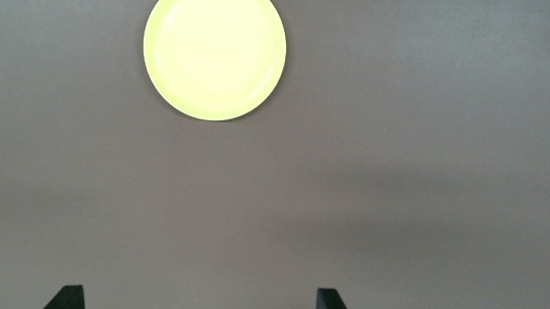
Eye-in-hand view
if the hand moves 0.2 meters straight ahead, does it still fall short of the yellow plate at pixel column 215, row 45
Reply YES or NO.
YES

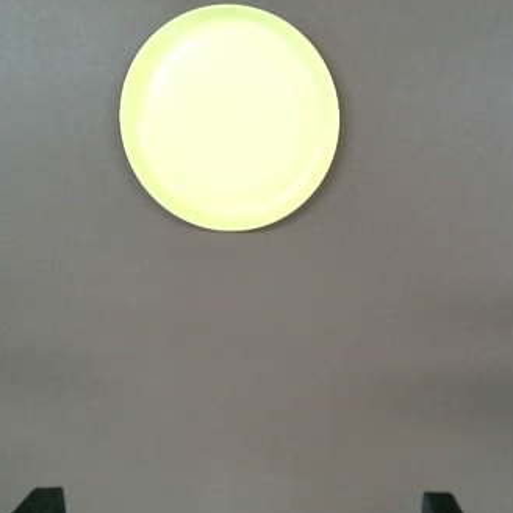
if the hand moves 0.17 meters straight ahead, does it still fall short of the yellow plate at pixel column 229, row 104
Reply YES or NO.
YES

